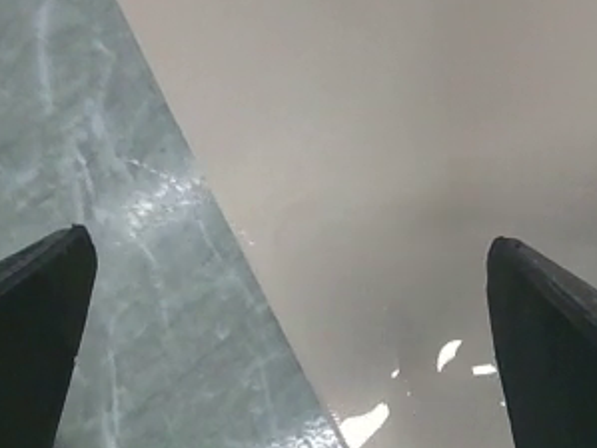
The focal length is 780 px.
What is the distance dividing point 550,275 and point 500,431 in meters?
0.217

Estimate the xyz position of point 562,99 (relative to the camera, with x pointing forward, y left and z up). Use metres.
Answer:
(0.307, -0.106, 0.050)

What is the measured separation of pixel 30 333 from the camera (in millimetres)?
123

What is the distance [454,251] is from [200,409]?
12.4 cm

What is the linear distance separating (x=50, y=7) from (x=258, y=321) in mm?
160

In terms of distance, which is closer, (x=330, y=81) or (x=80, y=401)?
(x=330, y=81)

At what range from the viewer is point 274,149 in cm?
32.2

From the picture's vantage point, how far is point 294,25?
31.8cm

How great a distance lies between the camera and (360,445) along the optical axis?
326 mm

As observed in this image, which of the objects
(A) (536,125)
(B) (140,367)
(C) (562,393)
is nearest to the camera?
(C) (562,393)

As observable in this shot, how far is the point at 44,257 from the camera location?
129 millimetres

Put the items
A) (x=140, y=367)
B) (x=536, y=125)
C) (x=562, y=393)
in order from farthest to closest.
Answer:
(x=140, y=367) > (x=536, y=125) > (x=562, y=393)

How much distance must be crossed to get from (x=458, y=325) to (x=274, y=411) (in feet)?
0.273

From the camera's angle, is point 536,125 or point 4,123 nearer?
point 536,125

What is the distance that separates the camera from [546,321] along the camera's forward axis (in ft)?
0.367

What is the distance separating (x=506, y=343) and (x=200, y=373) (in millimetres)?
213

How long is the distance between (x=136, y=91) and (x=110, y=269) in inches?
2.98

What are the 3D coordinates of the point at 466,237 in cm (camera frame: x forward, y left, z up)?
(31.5, -6.8, -0.5)

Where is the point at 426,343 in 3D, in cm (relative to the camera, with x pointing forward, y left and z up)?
(32.0, -5.2, -4.8)

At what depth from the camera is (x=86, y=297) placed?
0.492 ft

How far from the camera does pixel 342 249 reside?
0.321m

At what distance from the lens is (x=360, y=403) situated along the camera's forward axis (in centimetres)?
32.5

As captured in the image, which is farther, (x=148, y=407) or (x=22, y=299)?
(x=148, y=407)
